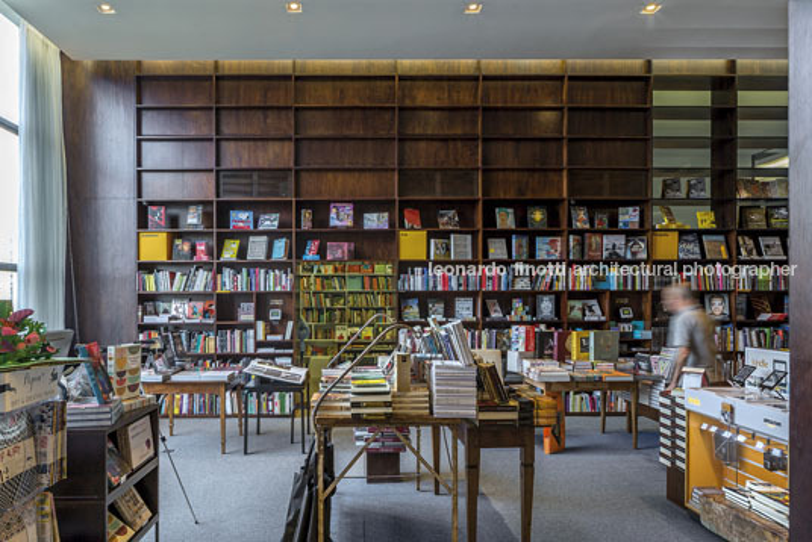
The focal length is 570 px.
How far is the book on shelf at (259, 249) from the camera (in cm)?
674.2
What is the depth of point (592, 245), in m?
6.746
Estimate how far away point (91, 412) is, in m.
2.382
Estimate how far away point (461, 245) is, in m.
6.770
